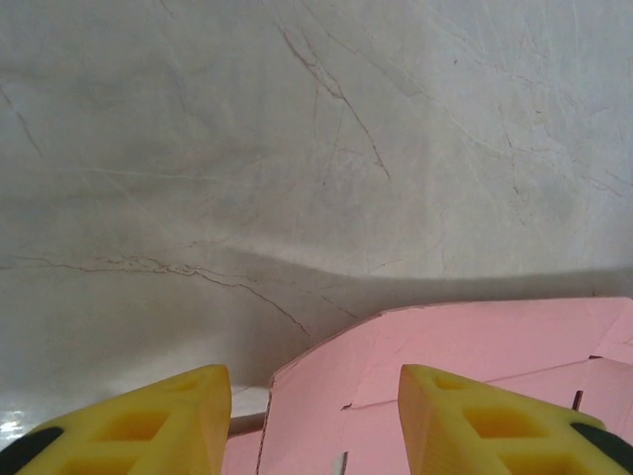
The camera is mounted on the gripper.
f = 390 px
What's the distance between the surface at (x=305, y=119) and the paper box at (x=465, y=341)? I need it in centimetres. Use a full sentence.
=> The straight-line distance between the surface at (x=305, y=119) and the paper box at (x=465, y=341) is 10.4 cm.
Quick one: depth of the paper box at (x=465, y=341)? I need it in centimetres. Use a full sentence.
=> In this image, the depth of the paper box at (x=465, y=341) is roughly 14.8 cm.
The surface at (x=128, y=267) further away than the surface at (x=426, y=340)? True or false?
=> False
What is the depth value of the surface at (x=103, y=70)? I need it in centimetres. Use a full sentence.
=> The surface at (x=103, y=70) is at a depth of 8.2 cm.
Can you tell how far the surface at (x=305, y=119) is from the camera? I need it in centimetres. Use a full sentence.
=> From the lens, the surface at (x=305, y=119) is about 10.5 cm away.
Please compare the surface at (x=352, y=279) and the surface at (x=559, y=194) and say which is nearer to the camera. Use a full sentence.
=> Weighing the surface at (x=352, y=279) against the surface at (x=559, y=194) for camera distance, the nearer is the surface at (x=352, y=279).
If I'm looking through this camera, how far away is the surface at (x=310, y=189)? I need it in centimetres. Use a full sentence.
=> The depth of the surface at (x=310, y=189) is 11.0 cm.
